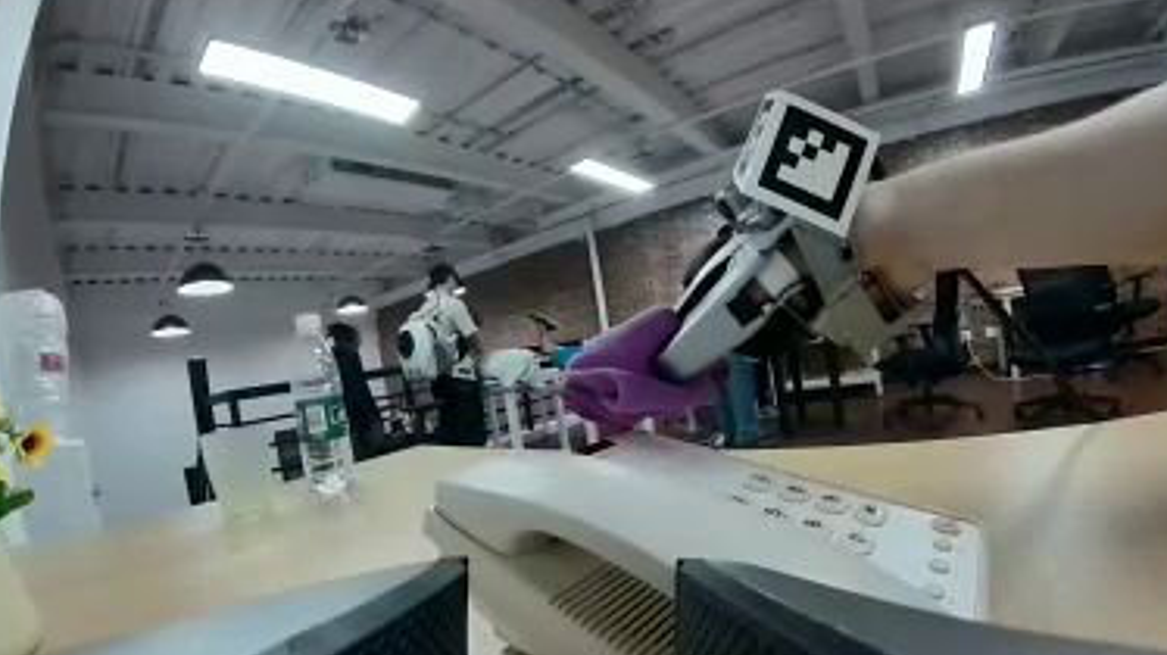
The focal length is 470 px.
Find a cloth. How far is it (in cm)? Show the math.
Location: (616, 385)
Endpoints: (606, 331), (651, 417)
Apparent size = sqrt((651 - 606)**2 + (417 - 331)**2) = 97 px
Physical size ~ 6.4 cm
Depth = focal length * physical size / apparent size = 470 * 6.4 / 97 = 31.0 cm
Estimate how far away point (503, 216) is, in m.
5.342
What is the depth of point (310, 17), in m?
2.224
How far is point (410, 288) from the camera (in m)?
5.202
